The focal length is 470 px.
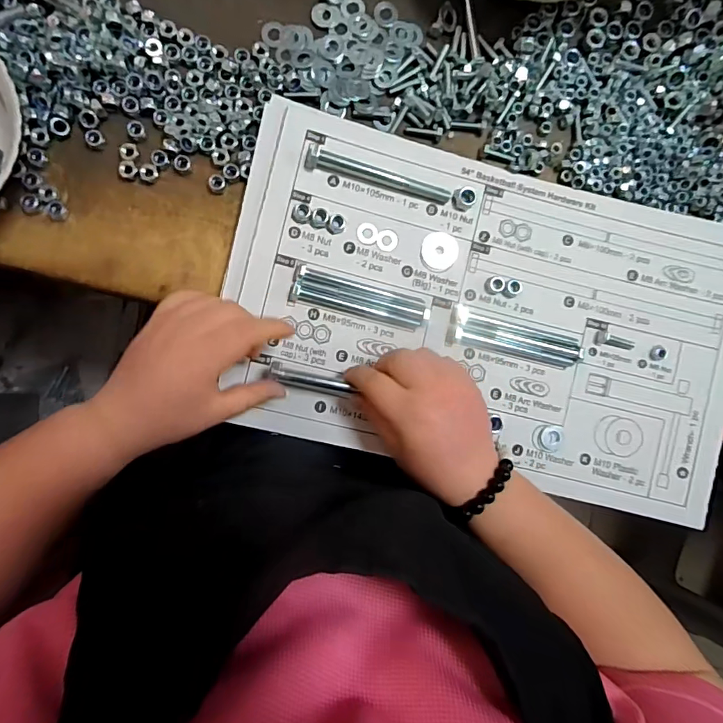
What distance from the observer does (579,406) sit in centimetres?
37.5

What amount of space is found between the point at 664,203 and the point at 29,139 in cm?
50.0

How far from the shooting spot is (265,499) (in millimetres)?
255

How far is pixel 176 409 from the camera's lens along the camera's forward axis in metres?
0.271

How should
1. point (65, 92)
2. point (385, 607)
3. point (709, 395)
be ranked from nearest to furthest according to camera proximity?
point (385, 607) → point (65, 92) → point (709, 395)

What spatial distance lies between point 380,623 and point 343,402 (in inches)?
6.78

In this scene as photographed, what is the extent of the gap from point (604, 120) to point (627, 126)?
0.063 feet

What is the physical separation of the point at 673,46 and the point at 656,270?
186 mm

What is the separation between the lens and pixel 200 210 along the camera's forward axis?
362 mm

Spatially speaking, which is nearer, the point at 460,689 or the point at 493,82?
the point at 460,689

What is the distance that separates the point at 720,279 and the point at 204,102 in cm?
43.1

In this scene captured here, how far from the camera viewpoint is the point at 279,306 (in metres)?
0.351

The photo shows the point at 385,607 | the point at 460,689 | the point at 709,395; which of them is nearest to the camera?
the point at 460,689

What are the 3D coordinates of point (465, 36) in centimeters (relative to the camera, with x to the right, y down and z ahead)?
(8.4, -26.2, 37.8)

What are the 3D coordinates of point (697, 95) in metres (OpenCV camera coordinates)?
(0.278, -0.220, 0.388)

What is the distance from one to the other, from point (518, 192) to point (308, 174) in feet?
0.546

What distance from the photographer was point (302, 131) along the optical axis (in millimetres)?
351

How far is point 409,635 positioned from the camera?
210mm

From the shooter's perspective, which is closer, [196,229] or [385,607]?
[385,607]

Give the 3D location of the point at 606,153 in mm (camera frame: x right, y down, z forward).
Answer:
(202, -171, 385)

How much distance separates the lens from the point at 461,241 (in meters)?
0.369

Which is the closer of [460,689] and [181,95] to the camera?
[460,689]

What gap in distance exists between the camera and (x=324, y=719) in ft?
0.579
